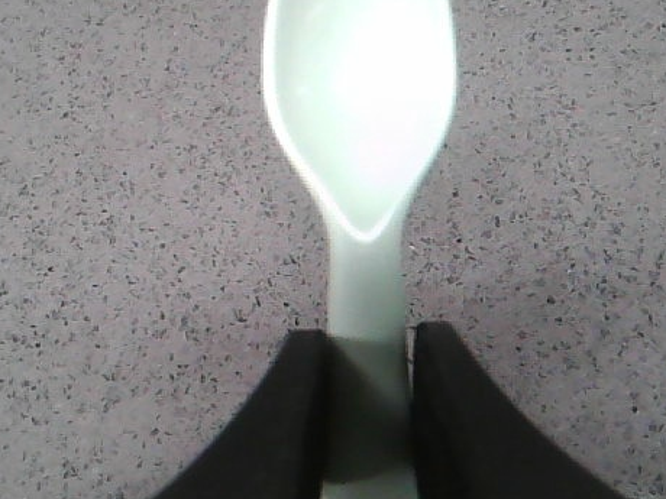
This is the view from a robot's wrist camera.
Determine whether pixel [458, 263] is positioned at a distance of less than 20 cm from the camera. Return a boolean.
false
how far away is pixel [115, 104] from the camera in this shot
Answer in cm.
~32.0 cm
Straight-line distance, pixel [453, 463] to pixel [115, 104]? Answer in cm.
~27.6 cm
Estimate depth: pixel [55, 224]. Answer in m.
~0.306 m
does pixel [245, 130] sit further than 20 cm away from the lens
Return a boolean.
true
